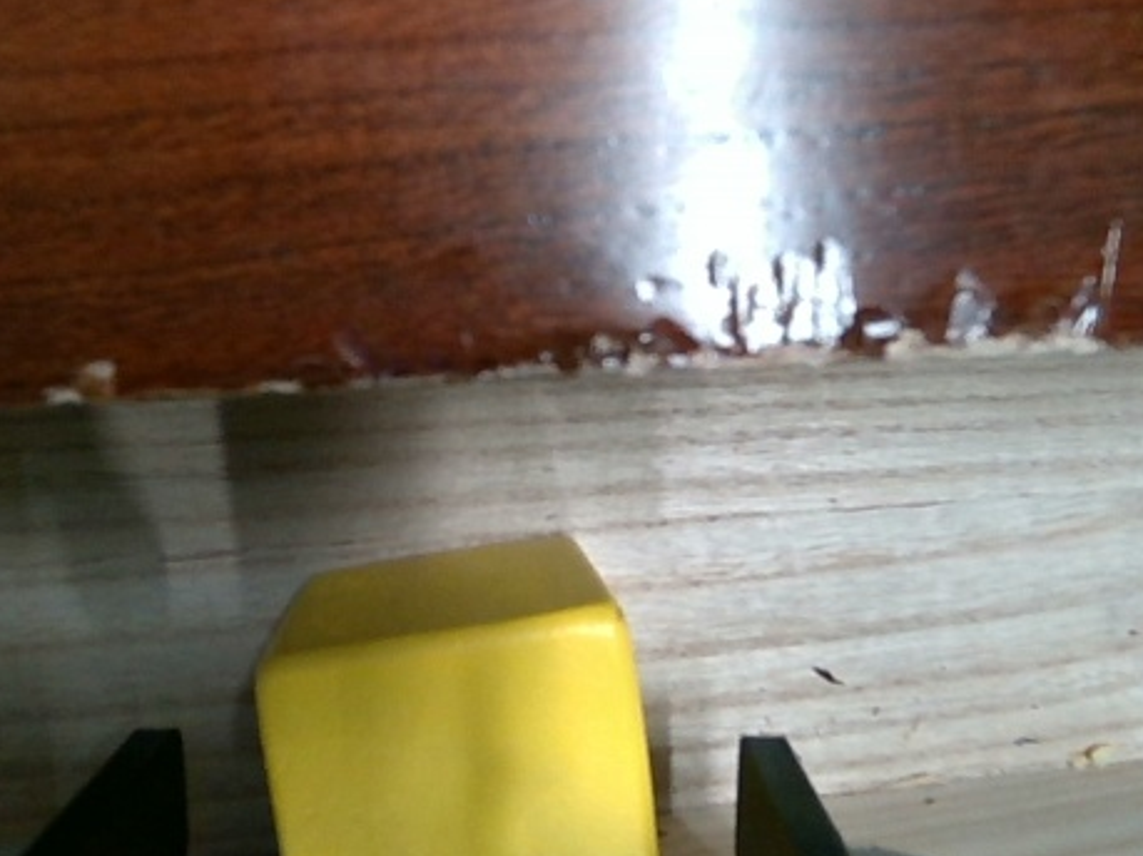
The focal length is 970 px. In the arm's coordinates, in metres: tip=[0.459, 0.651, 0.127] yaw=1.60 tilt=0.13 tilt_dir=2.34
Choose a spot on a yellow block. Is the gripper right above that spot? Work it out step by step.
Yellow block: at (454, 717)
Going straight down, the gripper lands at: (470, 762)
Offset right in the picture ≈ -0.003 m
Offset up in the picture ≈ 0.022 m
Picture right, in the arm's axes = (cos(yaw), sin(yaw)) = (cos(1.60), sin(1.60)) = (-0.029, 1.000)
Picture up, in the arm's axes = (-sin(yaw), cos(yaw)) = (-1.000, -0.029)
Move = offset right * picture right + offset up * picture up = -0.003 * (-0.029, 1.000) + 0.022 * (-1.000, -0.029) = (-0.022, -0.004) m
Target = tip + move = (0.459, 0.651) + (-0.022, -0.004) = (0.437, 0.647) m
Distance to move = sqrt((-0.022)^2 + (-0.004)^2) = 0.022 m
Lined up (within 0.02 m)? 0.022 >= 0.02, so no
